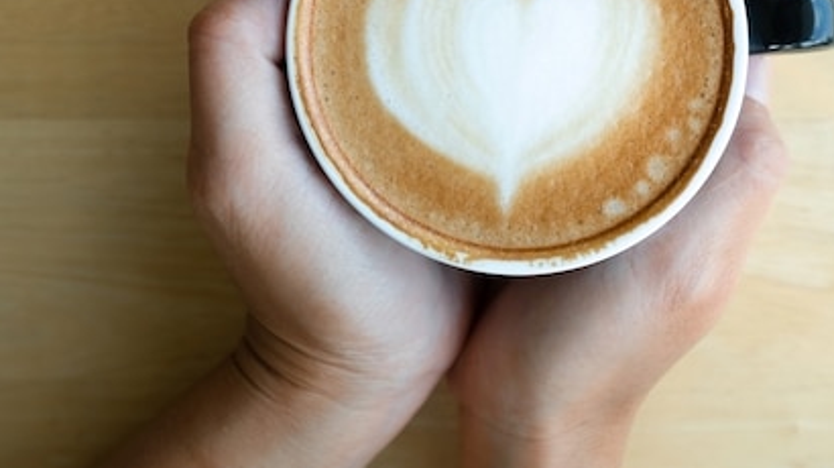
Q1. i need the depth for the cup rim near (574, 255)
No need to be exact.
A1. 0.36m

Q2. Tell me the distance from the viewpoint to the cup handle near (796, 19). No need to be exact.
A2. 0.36m

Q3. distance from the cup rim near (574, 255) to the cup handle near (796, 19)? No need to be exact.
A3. 0.07m

